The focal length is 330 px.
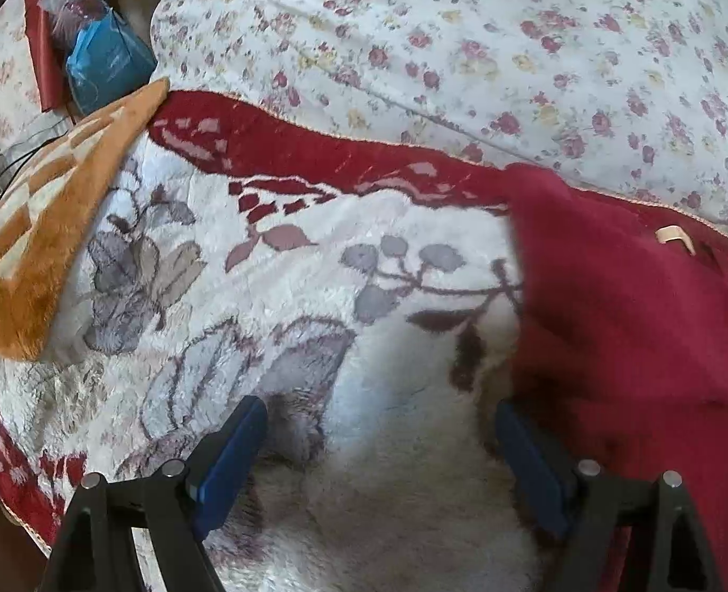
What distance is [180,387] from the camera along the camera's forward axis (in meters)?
0.156

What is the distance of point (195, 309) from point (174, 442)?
95mm

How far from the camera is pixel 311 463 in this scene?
0.388ft

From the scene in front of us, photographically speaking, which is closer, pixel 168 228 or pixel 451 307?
pixel 451 307

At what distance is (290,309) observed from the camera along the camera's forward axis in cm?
16.7

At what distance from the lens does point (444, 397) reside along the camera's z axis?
0.132 m

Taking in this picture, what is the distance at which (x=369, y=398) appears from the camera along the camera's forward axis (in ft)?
0.448

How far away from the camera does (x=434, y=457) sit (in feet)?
0.376

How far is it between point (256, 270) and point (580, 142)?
0.347 meters

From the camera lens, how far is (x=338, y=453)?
121 mm

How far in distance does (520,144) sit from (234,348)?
1.096 feet

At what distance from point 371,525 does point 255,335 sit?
0.377 ft

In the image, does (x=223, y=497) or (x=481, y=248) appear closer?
(x=223, y=497)

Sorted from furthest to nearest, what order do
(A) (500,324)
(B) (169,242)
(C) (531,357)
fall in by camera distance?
(B) (169,242), (A) (500,324), (C) (531,357)

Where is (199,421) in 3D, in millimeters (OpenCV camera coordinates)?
(-83, 61, 139)

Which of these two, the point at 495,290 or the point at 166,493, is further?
the point at 495,290

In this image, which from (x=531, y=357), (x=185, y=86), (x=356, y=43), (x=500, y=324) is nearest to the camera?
(x=531, y=357)

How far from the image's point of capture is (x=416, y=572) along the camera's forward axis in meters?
0.087

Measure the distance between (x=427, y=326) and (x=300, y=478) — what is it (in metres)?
0.093

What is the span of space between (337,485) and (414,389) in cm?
5.3

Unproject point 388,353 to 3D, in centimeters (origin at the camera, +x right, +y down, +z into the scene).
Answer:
(1.1, 2.7, 15.1)

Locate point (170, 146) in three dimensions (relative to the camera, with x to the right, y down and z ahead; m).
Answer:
(-0.200, -0.155, 0.267)

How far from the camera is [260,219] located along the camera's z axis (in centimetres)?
27.7
